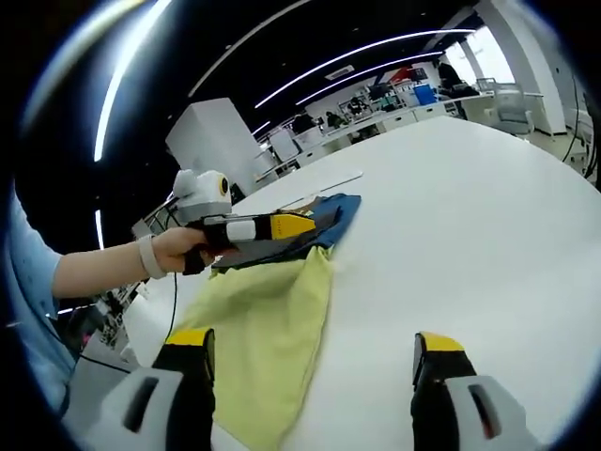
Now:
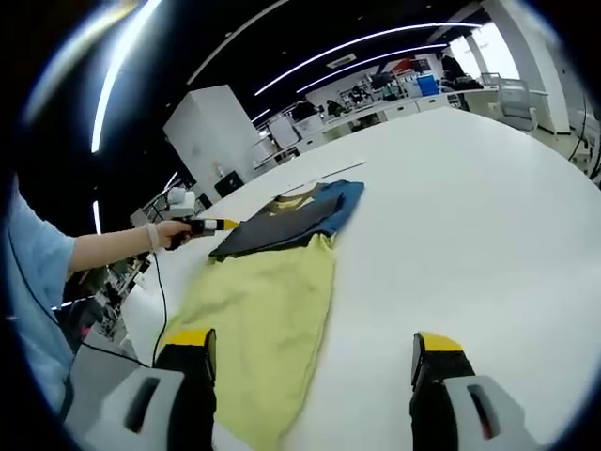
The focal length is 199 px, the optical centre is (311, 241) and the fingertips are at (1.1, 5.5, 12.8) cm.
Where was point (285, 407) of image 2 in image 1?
[284, 410]
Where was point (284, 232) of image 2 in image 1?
[283, 245]
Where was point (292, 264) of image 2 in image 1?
[291, 275]
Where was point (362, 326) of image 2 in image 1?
[358, 332]
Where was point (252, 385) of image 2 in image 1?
[252, 390]
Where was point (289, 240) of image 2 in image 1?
[289, 252]
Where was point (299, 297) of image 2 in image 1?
[298, 306]
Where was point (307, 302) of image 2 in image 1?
[306, 310]
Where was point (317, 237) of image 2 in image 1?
[315, 249]
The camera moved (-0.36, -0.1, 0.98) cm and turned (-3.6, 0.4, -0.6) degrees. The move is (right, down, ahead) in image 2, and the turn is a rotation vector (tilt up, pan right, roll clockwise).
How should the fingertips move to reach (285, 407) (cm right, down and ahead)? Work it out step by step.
Match in image 1: (284, 410)
Lens distortion: too large to triangulate
Depth: about 10.7 cm
Right of the camera: about -1.9 cm
Down from the camera: about 12.3 cm
Offset = (right, down, depth) - fingertips = (-1.9, 12.3, 10.7) - (1.1, 5.5, 12.8) = (-3.0, 6.8, -2.1) cm
Between the fingers? no
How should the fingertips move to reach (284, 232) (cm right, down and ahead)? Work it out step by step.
Match in image 1: (283, 245)
Lens distortion: small
With the camera's turn undone = (283, 245) rotated by (3.6, -0.4, 0.6) degrees = (282, 232)
Parallax in x = 282 - 284 = -2 px, too small to triangulate
Depth: about 32.2 cm
Right of the camera = (x - centre x) * depth / focal length = (284 - 311) * 32.2 / 199 = -4.4 cm
Down from the camera = (y - centre y) * depth / focal length = (232 - 241) * 32.2 / 199 = -1.5 cm
Offset = (right, down, depth) - fingertips = (-4.4, -1.5, 32.2) - (1.1, 5.5, 12.8) = (-5.5, -7.0, 19.4) cm
Between the fingers? no
